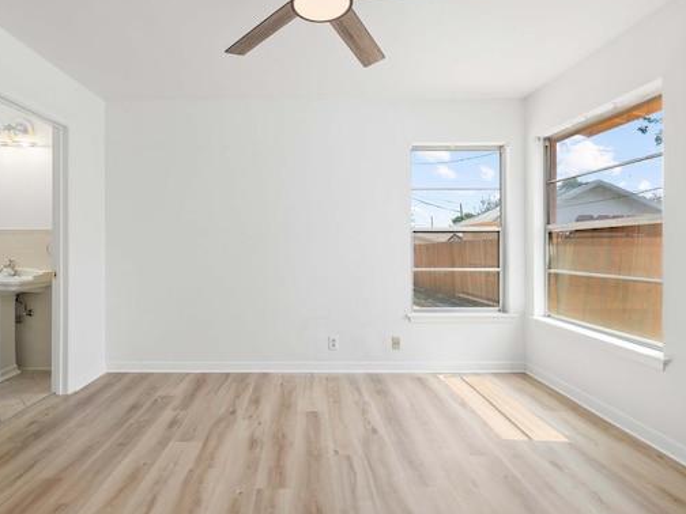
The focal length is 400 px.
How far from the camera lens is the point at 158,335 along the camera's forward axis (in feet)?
12.0

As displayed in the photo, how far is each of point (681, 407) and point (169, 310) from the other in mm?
3762

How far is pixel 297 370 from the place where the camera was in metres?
3.75

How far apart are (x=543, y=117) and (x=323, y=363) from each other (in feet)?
9.60

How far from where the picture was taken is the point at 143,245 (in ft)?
12.0

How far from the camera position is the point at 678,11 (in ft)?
7.61

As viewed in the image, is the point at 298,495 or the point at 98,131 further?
the point at 98,131

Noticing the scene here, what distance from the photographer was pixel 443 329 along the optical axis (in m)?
3.85

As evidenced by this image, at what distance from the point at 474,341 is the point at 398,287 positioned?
884mm

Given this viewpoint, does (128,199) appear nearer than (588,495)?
No

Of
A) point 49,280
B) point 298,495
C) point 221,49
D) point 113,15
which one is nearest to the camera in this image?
point 298,495

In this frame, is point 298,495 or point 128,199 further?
point 128,199

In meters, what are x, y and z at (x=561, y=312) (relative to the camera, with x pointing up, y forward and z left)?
(-0.47, 3.55, -1.85)

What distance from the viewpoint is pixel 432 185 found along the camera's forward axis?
3.91 meters

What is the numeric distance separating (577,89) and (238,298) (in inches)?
129

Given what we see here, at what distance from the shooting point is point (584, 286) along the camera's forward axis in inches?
127

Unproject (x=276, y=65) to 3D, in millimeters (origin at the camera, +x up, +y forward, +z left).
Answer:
(1448, 2970, 508)

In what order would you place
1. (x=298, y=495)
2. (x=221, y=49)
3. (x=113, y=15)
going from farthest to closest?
(x=221, y=49) → (x=113, y=15) → (x=298, y=495)

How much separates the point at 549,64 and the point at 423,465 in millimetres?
2945

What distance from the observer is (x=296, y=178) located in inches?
147

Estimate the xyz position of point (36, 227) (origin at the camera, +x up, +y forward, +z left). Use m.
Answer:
(0.29, 3.71, 3.01)

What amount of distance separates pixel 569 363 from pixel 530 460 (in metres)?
1.24

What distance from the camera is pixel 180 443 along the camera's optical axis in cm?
236
